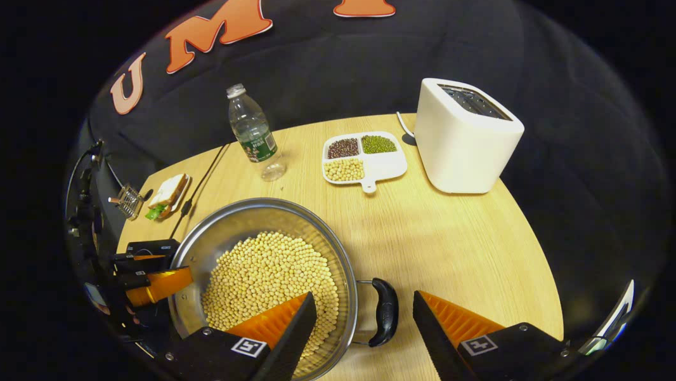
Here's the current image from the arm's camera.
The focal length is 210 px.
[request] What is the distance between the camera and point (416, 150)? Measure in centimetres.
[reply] 41.1
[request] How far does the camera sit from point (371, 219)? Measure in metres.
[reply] 0.306
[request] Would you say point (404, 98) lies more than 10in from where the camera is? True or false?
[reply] true
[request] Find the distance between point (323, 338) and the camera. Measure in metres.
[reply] 0.175
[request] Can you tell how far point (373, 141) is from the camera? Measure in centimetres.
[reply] 43.1
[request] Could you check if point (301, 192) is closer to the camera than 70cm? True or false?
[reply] true
